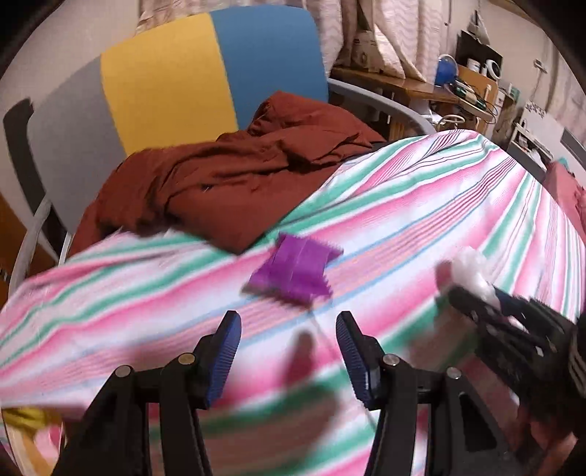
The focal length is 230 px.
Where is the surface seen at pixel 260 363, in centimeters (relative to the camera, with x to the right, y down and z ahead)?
(-1.9, 7.4, 14.1)

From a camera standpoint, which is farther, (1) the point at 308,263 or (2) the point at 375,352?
(1) the point at 308,263

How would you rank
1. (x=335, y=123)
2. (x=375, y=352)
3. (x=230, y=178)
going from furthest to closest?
(x=335, y=123) > (x=230, y=178) > (x=375, y=352)

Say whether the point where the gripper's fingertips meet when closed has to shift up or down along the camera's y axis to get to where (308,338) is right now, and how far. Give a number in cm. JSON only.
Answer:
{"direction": "down", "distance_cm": 2.3}

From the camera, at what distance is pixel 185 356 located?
0.249 ft

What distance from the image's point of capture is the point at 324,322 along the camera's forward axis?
0.515 ft

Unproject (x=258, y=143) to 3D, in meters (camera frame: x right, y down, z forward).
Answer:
(-0.035, -0.132, 0.240)

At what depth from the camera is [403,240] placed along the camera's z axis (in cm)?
20.0

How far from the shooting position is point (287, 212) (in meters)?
0.20

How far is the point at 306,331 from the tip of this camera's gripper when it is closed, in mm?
33

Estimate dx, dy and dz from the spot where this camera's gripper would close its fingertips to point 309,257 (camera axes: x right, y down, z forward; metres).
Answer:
(0.015, -0.034, 0.023)

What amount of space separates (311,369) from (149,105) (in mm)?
759

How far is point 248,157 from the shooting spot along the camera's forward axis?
0.735 ft

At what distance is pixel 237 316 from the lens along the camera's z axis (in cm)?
11.5

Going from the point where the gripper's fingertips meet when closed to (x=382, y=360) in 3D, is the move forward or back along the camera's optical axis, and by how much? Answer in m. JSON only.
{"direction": "back", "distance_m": 0.056}

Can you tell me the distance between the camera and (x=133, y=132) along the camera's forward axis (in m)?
0.49

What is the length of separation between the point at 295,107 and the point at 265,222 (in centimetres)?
37.5

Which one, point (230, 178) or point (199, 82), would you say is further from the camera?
point (199, 82)

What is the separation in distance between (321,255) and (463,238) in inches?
7.30

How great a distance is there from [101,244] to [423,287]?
35.8cm

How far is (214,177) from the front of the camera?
0.19m

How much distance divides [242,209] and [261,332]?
0.327ft

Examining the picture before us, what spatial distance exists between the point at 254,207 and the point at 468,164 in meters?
0.40

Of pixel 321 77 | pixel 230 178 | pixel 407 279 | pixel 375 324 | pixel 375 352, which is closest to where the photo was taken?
pixel 375 352

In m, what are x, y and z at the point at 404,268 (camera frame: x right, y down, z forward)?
(0.104, 0.011, 0.182)

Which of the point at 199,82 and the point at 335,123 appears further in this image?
the point at 199,82

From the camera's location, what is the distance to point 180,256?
0.649 ft
